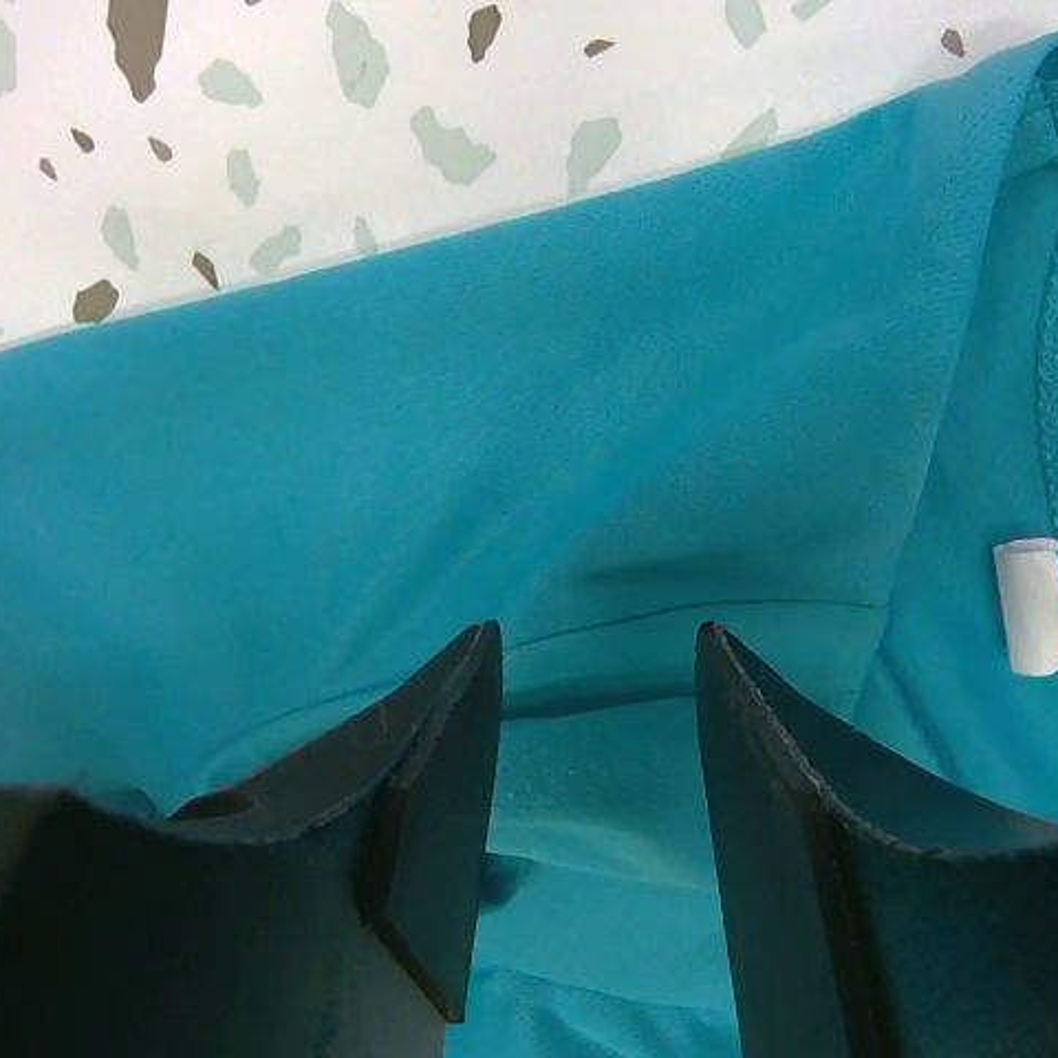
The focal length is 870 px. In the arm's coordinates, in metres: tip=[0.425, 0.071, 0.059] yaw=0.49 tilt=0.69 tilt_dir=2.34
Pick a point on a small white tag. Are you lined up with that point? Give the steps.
Small white tag: at (1030, 563)
Where the gripper would land if lowered vertically: (620, 611)
Gap right in the picture: about 0.077 m
Gap up in the picture: about 0.010 m
Picture right, in the arm's axes = (cos(yaw), sin(yaw)) = (cos(0.49), sin(0.49)) = (0.882, 0.471)
Picture up, in the arm's axes = (-sin(yaw), cos(yaw)) = (-0.471, 0.882)
Move = gap right * picture right + gap up * picture up = 0.077 * (0.882, 0.471) + 0.010 * (-0.471, 0.882) = (0.063, 0.045) m
Target = tip + move = (0.425, 0.071) + (0.063, 0.045) = (0.488, 0.116) m
Distance to move = sqrt(0.063^2 + 0.045^2) = 0.077 m
Lined up (within 0.02 m)? 0.077 >= 0.02, so no
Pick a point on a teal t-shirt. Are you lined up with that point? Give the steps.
Teal t-shirt: at (759, 395)
Where the gripper would land if lowered vertically: (620, 611)
Gap right in the picture: about 0.025 m
Gap up in the picture: about 0.042 m
Picture right, in the arm's axes = (cos(yaw), sin(yaw)) = (cos(0.49), sin(0.49)) = (0.882, 0.471)
Picture up, in the arm's axes = (-sin(yaw), cos(yaw)) = (-0.471, 0.882)
Move = gap right * picture right + gap up * picture up = 0.025 * (0.882, 0.471) + 0.042 * (-0.471, 0.882) = (0.002, 0.049) m
Target = tip + move = (0.425, 0.071) + (0.002, 0.049) = (0.427, 0.120) m
Distance to move = sqrt(0.002^2 + 0.049^2) = 0.049 m
Lined up (within 0.02 m)? 0.049 >= 0.02, so no
